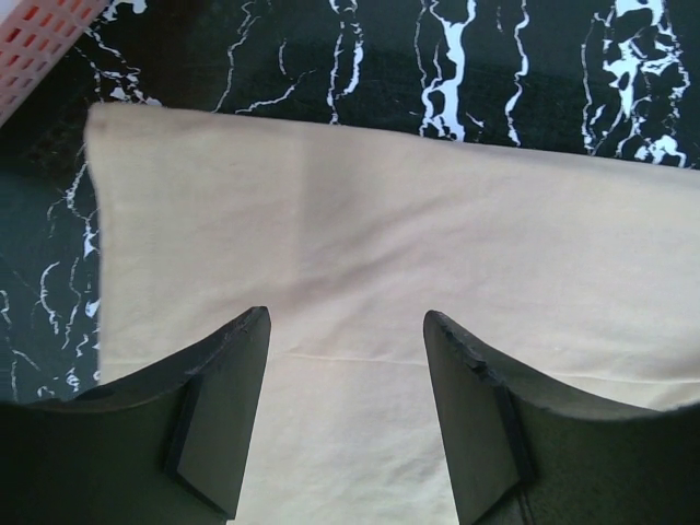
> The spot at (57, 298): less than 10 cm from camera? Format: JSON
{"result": false}
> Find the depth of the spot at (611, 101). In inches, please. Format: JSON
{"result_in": 9.2}
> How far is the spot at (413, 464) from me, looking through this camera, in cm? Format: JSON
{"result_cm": 26.3}
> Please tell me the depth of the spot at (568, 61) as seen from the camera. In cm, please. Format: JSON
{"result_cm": 22.9}
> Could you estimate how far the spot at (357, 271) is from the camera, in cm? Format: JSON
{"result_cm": 23.9}
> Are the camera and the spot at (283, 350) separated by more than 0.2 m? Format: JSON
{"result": true}
